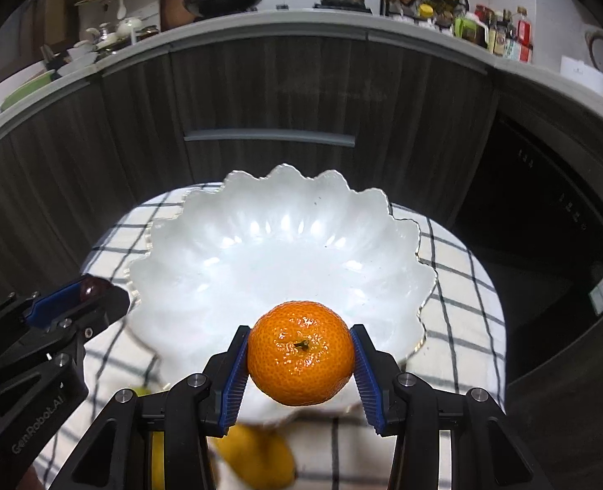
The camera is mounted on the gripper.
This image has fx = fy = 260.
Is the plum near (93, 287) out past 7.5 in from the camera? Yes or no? No.
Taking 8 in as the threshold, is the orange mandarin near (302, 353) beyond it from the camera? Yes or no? No.
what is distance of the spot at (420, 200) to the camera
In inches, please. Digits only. 32.0
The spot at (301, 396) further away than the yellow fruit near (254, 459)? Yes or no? No.
